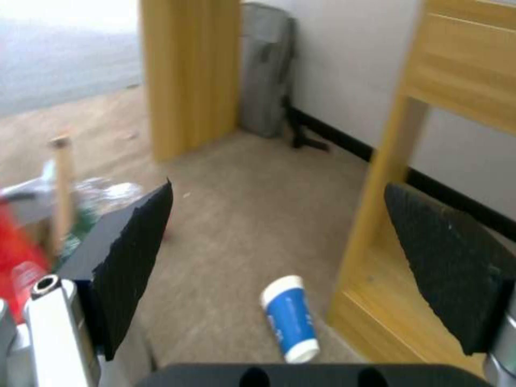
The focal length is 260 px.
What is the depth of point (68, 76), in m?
1.40
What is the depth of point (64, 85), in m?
1.32
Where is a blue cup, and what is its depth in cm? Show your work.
Location: (290, 317)
Edges: (270, 326), (310, 315)
Apparent size = √((310 − 270)² + (326 − 315)²) = 41 px
Physical size ≈ 8.1 cm
Distance = focal length × physical size / apparent size = 260 × 8.1 / 41 = 51.4 cm
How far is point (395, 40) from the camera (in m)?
0.88
